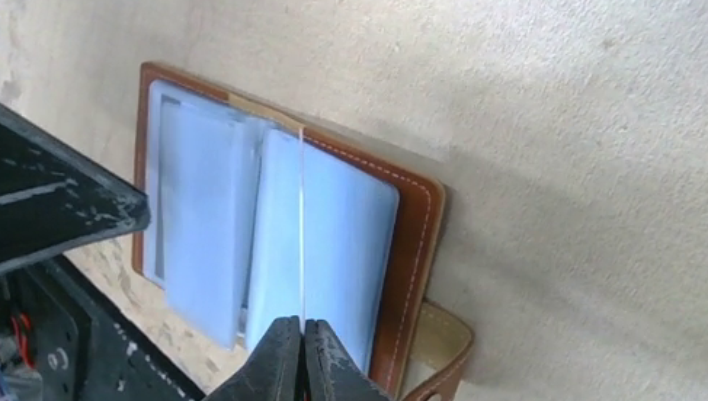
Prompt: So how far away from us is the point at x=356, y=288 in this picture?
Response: Relative to the camera, the point at x=356, y=288 sits at a depth of 8.1 inches.

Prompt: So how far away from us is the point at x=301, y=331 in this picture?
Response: Relative to the camera, the point at x=301, y=331 sits at a depth of 5.1 inches.

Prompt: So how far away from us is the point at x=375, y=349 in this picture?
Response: Relative to the camera, the point at x=375, y=349 sits at a depth of 8.2 inches.

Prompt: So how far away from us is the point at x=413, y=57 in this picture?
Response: Relative to the camera, the point at x=413, y=57 sits at a depth of 7.5 inches.

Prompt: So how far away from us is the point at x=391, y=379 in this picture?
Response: Relative to the camera, the point at x=391, y=379 sits at a depth of 8.2 inches.

